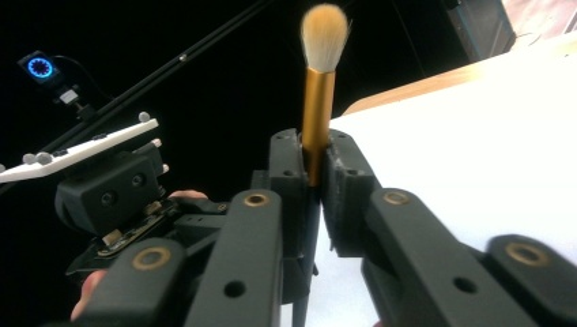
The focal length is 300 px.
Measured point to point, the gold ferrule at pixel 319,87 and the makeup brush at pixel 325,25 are 1.9 centimetres apart.
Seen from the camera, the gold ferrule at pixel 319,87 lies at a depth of 9.7 centimetres.
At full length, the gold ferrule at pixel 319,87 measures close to 3.9 centimetres.
